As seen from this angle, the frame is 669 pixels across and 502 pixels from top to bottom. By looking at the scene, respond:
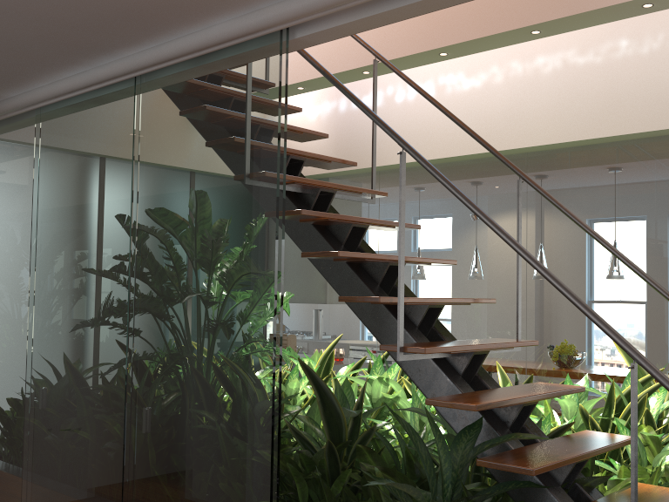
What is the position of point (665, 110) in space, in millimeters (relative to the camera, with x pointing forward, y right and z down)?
(4101, 1765, -751)

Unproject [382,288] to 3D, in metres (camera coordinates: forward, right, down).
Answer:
(3.24, 0.20, 0.16)

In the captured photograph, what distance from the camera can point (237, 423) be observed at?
110 inches

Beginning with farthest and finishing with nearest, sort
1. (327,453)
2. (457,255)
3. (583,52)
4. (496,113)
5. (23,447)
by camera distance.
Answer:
(457,255) → (496,113) → (583,52) → (23,447) → (327,453)

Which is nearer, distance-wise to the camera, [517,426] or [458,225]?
[517,426]

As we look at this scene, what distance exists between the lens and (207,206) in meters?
2.98

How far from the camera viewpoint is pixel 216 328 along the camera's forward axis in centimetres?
290

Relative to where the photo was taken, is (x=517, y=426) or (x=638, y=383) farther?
(x=638, y=383)

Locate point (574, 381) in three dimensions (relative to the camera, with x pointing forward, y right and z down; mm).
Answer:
(4520, 1413, 767)

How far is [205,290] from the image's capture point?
2.96 meters

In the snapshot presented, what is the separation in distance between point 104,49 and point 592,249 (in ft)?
9.49

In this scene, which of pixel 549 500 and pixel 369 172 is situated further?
pixel 369 172

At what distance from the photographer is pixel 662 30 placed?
413cm

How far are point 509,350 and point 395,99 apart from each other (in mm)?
2708

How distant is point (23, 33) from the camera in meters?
3.03

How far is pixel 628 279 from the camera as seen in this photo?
4.34m

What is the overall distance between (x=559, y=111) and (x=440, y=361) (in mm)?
2277

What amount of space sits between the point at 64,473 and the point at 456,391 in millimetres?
1967

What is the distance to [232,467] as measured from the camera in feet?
9.17

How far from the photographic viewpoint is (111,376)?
3.38 m

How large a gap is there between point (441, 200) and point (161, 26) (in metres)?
2.76

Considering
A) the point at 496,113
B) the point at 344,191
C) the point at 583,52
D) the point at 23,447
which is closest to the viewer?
the point at 344,191

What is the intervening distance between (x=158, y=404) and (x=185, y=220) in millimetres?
751
